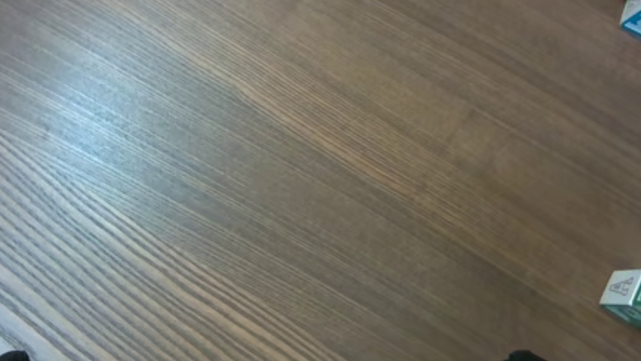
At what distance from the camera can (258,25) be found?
38.7 centimetres

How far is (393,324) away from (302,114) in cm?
17.0

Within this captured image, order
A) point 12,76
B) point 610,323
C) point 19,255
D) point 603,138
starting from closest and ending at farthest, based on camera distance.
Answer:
point 19,255 < point 12,76 < point 610,323 < point 603,138

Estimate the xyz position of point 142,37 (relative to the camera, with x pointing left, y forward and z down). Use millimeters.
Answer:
(138, 366, -110)

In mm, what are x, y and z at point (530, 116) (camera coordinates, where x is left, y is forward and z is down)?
(-170, 413, -52)

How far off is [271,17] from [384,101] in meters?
0.113

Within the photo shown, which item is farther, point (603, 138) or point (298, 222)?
point (603, 138)

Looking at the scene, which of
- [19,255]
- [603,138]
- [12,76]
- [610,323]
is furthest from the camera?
[603,138]

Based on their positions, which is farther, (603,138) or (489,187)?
(603,138)

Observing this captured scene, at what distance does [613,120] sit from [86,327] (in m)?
0.445

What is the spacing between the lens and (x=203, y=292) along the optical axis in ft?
1.074

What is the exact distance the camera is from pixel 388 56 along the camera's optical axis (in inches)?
15.82

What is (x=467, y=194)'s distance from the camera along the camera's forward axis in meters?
0.385

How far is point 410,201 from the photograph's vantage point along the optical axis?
0.374m

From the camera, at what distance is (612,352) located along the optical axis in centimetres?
37.4

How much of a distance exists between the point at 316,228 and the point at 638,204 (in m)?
0.266

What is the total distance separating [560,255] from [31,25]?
0.442 metres

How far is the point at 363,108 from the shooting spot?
386 millimetres

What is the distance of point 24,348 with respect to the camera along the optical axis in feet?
0.969

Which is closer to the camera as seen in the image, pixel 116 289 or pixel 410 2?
pixel 116 289

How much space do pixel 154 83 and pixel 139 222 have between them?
107 mm

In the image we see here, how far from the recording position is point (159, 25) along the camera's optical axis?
371mm

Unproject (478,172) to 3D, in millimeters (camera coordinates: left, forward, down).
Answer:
(-123, 391, -6)
